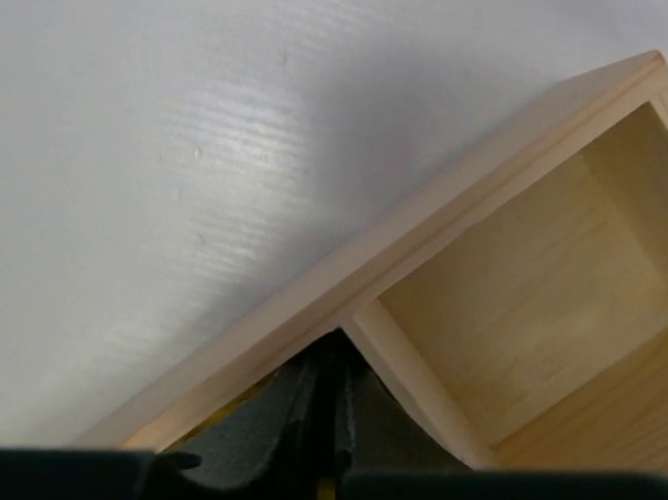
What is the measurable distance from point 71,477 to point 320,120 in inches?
5.53

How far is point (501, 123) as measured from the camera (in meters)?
0.164

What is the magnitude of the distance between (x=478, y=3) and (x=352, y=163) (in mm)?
53

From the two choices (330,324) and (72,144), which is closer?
(330,324)

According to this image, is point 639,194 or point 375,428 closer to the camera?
point 375,428

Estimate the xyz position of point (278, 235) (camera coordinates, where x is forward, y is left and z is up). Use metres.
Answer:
(0.170, 0.015, 0.004)

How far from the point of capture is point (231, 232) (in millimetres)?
170

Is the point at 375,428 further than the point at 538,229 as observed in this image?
No

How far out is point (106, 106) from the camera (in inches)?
6.53

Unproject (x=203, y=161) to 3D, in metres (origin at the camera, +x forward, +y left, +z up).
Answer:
(0.167, 0.036, 0.024)

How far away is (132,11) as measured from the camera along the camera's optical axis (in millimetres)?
162

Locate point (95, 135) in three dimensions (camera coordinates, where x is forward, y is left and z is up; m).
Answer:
(0.167, 0.065, 0.031)

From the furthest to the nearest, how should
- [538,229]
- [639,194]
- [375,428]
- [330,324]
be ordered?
[538,229] > [639,194] > [330,324] > [375,428]

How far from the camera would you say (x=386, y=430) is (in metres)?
0.087

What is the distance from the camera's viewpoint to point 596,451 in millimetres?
146

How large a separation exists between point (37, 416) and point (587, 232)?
0.170 meters

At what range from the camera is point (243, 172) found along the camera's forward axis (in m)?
0.168

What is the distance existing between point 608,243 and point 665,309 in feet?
0.086

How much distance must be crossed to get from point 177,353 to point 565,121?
0.122 meters

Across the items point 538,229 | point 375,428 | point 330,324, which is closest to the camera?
point 375,428

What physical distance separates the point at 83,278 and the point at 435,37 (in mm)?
118

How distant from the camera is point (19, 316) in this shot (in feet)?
0.575

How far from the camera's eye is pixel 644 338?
0.557ft
